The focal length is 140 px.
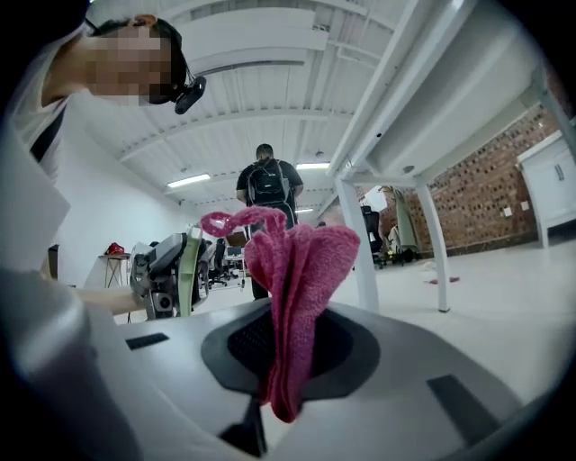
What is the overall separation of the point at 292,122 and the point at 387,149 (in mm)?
2691

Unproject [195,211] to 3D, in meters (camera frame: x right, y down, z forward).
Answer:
(-3.940, -0.767, 4.859)

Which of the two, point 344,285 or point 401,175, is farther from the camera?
point 344,285

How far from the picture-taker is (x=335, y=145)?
2.901 meters

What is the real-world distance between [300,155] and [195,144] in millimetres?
2426

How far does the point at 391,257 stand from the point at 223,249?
3.540m

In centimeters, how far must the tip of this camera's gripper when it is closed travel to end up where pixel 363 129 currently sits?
42.2

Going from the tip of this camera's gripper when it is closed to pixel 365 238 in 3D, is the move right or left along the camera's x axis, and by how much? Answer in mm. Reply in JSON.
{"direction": "right", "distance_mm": 258}

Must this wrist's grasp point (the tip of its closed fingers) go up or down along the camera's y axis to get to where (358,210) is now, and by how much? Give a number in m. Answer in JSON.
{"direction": "up", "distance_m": 0.122}

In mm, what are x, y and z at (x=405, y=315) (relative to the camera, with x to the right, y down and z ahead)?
(629, 475, 536)

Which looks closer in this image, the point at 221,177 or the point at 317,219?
the point at 221,177

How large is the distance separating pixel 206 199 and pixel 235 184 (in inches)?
57.83

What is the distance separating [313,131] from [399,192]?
2.057 m

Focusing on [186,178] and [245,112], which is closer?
[245,112]

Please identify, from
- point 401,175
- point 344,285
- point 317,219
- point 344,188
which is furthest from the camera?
point 317,219

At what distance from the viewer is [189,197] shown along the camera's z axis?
4035mm

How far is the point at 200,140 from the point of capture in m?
2.140

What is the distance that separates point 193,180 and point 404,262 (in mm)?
4686

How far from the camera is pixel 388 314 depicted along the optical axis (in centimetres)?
61.5

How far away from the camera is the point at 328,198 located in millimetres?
5372

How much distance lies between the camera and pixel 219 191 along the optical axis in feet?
13.486

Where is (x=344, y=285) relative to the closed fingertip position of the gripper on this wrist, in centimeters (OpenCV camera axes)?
(70.3, 68.8, 153.6)

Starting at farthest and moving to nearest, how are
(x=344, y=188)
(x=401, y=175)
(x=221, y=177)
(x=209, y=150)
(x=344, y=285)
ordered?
(x=221, y=177)
(x=209, y=150)
(x=344, y=285)
(x=344, y=188)
(x=401, y=175)

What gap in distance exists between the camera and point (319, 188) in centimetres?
503.4

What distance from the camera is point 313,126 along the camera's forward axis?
2339 mm

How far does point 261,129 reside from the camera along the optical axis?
2.260 meters

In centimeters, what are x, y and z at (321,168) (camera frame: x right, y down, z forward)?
(90.4, -182.2, 378.4)
